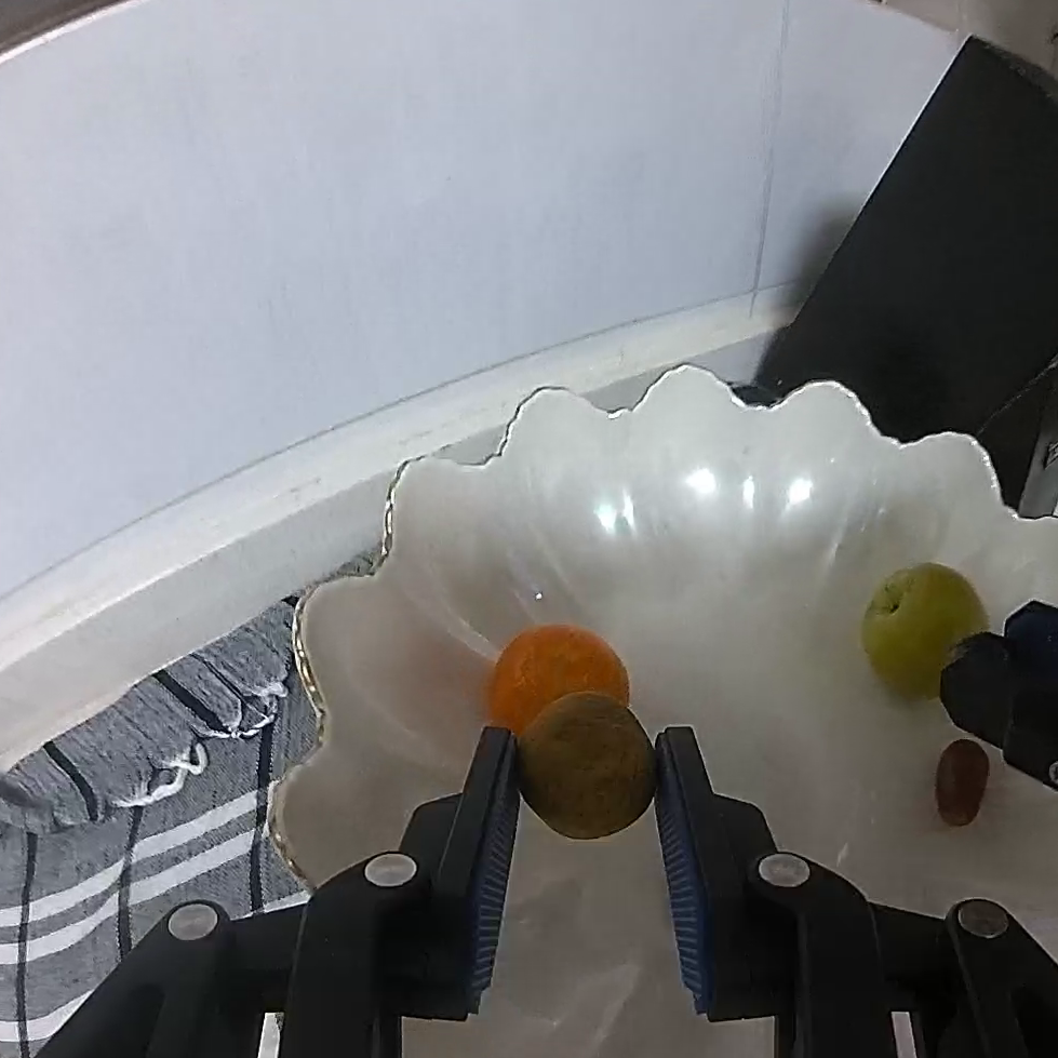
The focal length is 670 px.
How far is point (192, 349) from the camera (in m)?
0.194
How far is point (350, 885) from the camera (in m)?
0.074
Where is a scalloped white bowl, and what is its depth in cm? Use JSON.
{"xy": [722, 537], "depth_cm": 26.9}
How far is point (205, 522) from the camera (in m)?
0.233
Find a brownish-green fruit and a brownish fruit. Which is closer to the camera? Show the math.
Brownish-green fruit: pixel (584, 747), depth: about 10.9 cm
Brownish fruit: pixel (962, 771), depth: about 19.7 cm
Compare the depths: 10.9 < 19.7
Closer to the camera: brownish-green fruit
